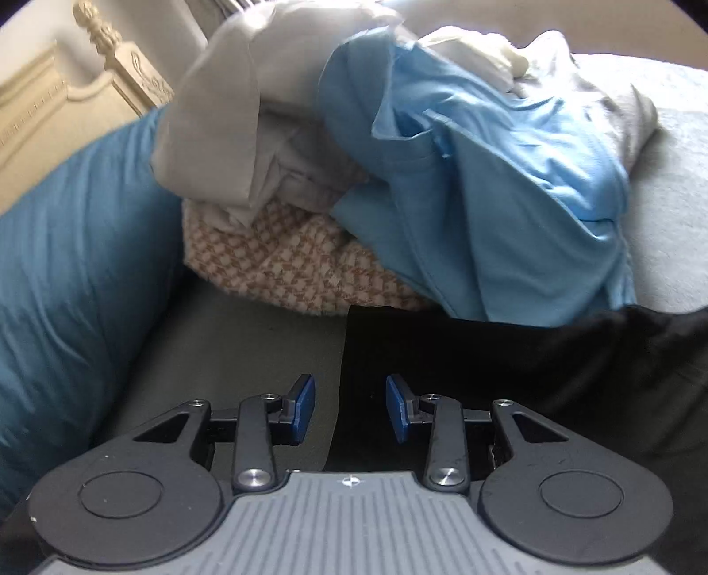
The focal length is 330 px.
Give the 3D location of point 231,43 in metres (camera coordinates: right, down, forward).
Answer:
(-0.094, -0.195, 0.177)

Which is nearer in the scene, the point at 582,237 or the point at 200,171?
the point at 582,237

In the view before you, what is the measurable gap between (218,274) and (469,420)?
22.2 centimetres

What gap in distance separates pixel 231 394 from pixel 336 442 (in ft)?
0.38

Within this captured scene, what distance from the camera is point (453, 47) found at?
0.23 metres

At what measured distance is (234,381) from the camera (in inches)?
10.19

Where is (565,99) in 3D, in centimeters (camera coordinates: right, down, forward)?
(16.6, -16.3, 18.7)

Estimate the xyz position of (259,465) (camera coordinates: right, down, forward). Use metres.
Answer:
(-0.020, 0.033, 0.060)

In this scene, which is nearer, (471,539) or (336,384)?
(471,539)

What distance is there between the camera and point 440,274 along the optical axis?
17.7 cm

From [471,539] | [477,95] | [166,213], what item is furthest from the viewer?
[166,213]

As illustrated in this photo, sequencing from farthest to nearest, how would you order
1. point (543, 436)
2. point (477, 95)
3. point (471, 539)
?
point (477, 95), point (543, 436), point (471, 539)

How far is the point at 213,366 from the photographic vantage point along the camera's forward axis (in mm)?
280

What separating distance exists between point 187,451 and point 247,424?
2.0 cm

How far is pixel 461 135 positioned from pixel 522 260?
75 millimetres

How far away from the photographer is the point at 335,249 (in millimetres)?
224

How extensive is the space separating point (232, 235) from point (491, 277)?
0.19 meters

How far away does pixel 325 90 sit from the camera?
180mm

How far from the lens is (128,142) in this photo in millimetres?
334

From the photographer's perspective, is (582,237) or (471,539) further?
(582,237)

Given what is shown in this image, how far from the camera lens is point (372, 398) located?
0.18 meters

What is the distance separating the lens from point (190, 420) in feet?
0.25

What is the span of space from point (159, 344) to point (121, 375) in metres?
0.07
